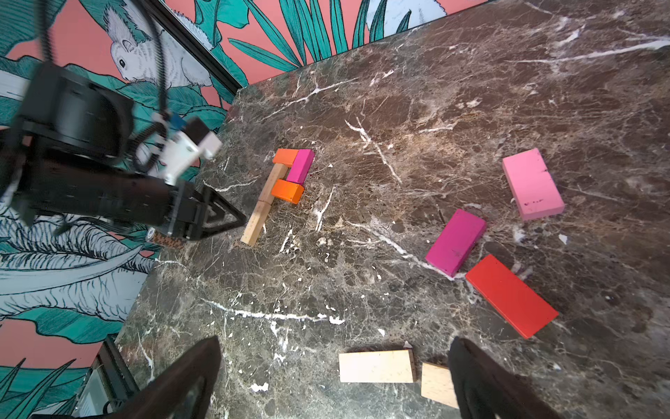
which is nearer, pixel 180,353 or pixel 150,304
pixel 180,353

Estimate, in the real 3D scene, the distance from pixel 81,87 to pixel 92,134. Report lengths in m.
0.037 m

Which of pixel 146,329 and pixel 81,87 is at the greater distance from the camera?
pixel 146,329

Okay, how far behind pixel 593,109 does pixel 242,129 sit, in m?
0.385 m

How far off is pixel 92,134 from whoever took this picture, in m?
0.221 m

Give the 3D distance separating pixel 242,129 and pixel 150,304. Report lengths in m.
0.441 m

